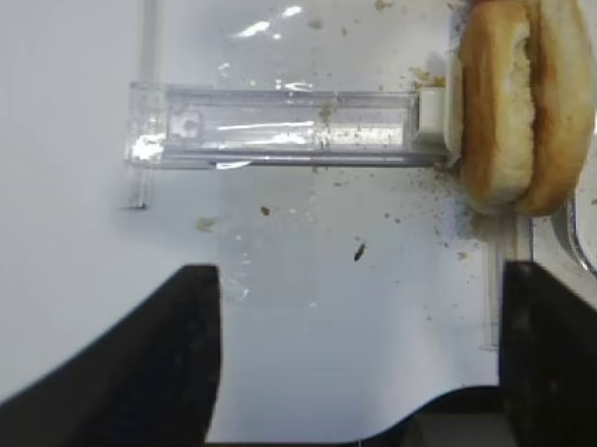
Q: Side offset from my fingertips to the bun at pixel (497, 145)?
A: 5.1cm right
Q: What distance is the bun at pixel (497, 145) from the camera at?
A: 24.7cm
